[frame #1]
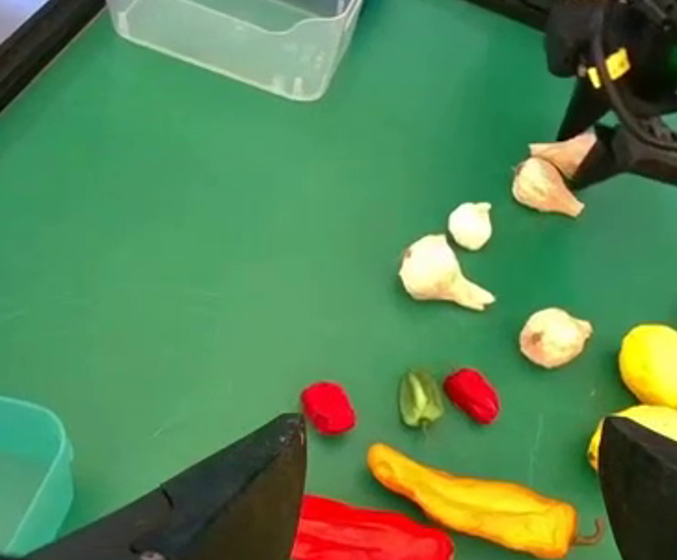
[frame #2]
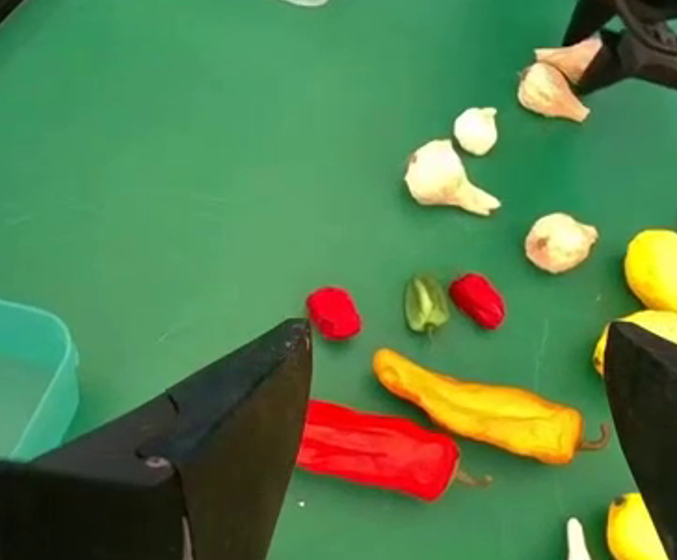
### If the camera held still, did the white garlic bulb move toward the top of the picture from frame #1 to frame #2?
yes

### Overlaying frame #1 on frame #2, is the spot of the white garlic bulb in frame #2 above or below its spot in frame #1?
above

